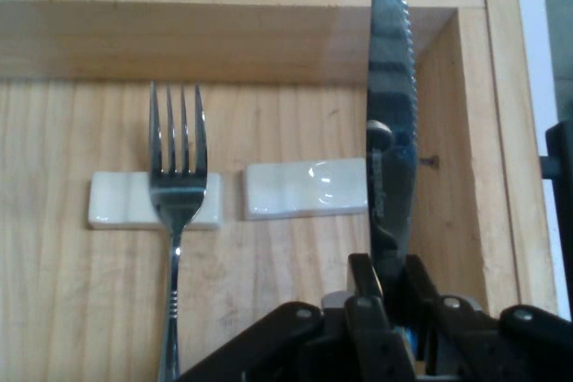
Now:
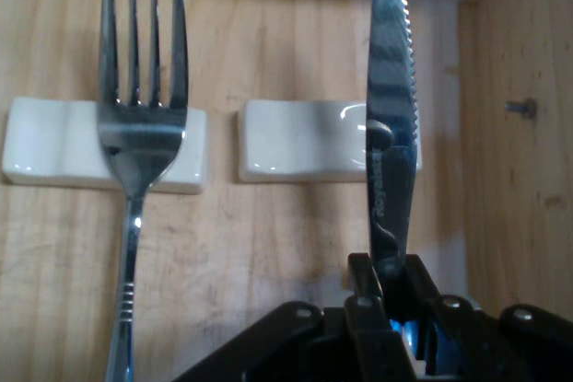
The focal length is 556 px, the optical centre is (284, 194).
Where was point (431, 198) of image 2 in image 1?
hidden
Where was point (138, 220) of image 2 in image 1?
[178, 250]
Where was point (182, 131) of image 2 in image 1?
[204, 189]
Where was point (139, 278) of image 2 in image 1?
[180, 289]
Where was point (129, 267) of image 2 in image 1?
[173, 281]
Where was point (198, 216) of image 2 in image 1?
[218, 245]
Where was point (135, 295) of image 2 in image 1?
[178, 300]
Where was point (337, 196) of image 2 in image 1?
[313, 227]
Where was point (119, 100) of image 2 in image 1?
[162, 170]
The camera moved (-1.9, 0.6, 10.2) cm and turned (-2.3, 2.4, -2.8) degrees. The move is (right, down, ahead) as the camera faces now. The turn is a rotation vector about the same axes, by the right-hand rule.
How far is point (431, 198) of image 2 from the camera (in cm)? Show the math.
Same point in image 1: hidden, so can't triangulate
Depth ≈ 24.2 cm
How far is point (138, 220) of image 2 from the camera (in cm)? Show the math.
Same point in image 1: (178, 250)
Lens distortion: small
Corrected for the turn = (178, 250) rotated by (2.3, -2.4, 2.8) degrees = (152, 222)
Parallax in x = 152 − 138 = 14 px
Pixels from centre = 152 − 284 = -132 px
Depth = (focal length × move right − pixels from centre × move ahead) ÷ parallax = (556 × (-1.9) − (-132) × 10.2) ÷ 14 = (-1056.4 − (-1346.4)) ÷ 14 = 290 ÷ 14 = 20.7 cm
